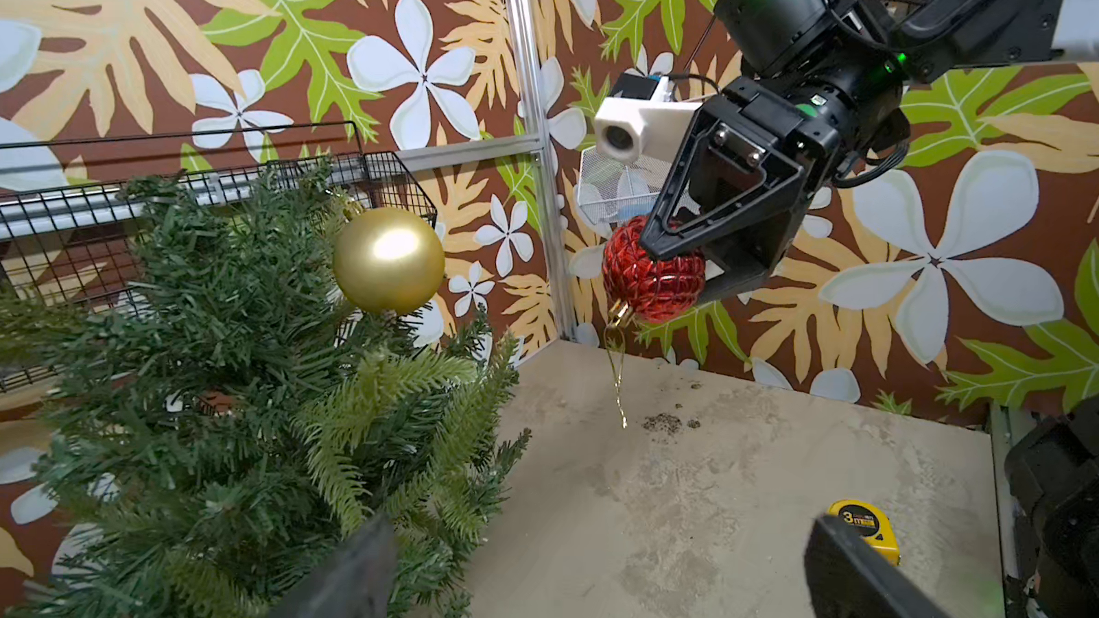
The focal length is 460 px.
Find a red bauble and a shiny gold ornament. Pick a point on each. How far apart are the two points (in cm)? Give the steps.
Red bauble: pixel (658, 289), depth ≈ 23.4 cm
Shiny gold ornament: pixel (389, 263), depth ≈ 24.1 cm
Gap in the image plane ≈ 14.0 cm
Depth gap = 24.1 − 23.4 = 0.7 cm
Total distance = √(gap in the image plane² + depth gap²) = √(14.0² + 0.7²) = 14.0 cm
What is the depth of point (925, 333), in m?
0.626
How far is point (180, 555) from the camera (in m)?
0.180
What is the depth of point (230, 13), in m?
0.521
